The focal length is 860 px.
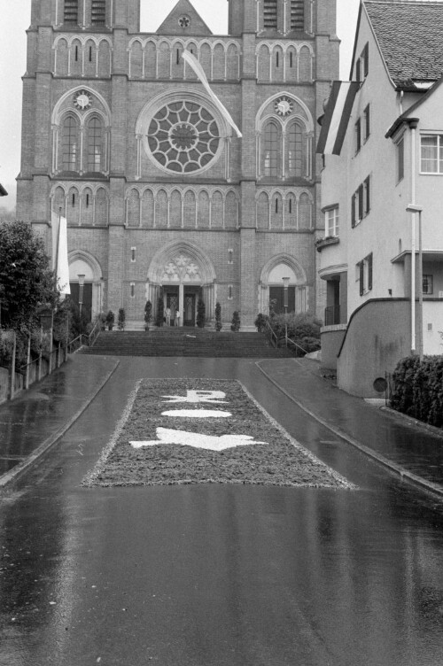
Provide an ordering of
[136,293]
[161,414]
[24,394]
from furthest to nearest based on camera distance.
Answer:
[136,293], [24,394], [161,414]

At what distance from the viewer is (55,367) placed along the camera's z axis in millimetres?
30562

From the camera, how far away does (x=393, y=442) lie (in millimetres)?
16281

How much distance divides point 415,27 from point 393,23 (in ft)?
2.66

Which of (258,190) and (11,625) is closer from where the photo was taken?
(11,625)

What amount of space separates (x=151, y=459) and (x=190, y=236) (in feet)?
144

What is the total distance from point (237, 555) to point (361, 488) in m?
4.47

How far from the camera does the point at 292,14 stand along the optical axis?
5756cm

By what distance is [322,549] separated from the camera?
7781 mm

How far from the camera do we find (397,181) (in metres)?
25.0

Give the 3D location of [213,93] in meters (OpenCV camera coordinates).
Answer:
(-0.54, -15.48, 55.34)

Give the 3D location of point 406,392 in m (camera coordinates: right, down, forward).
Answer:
(4.44, 1.44, 20.59)

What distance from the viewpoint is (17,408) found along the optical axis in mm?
20625

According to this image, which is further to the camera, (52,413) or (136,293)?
(136,293)

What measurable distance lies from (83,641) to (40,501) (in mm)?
5042

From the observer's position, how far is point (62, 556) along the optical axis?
7355mm

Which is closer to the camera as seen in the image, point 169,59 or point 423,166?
point 423,166

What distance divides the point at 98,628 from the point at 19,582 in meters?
1.29

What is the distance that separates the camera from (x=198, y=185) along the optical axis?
56406 millimetres

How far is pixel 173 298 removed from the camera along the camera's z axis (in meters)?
57.7

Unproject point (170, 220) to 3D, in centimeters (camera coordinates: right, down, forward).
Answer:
(-335, -736, 5628)

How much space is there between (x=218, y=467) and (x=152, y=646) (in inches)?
298

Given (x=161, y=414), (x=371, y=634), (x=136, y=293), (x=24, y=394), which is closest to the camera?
(x=371, y=634)
